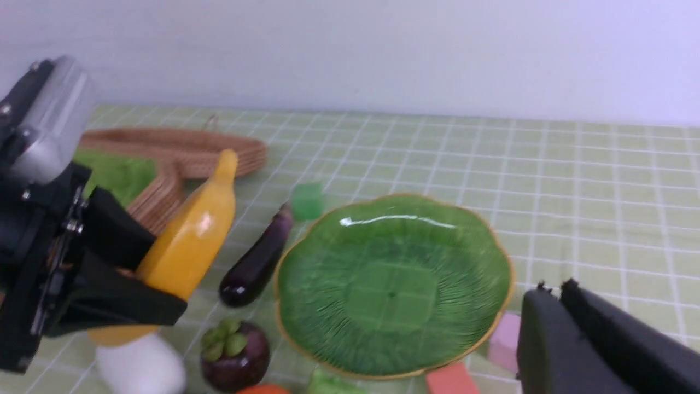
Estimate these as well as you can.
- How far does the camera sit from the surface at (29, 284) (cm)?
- 25.8 cm
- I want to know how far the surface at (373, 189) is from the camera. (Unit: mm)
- 712 mm
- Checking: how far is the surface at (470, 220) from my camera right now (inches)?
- 22.6 in
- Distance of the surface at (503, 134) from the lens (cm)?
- 77.9 cm
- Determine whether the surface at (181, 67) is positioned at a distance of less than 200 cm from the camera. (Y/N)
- Y
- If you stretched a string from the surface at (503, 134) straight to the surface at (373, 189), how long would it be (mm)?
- 234 mm
